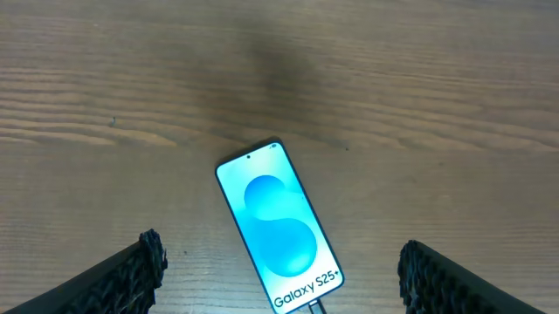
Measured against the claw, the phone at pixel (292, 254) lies right.
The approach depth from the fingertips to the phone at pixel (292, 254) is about 13.4 centimetres.
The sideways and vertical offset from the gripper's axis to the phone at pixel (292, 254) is 1.1 centimetres to the right and 13.3 centimetres down.
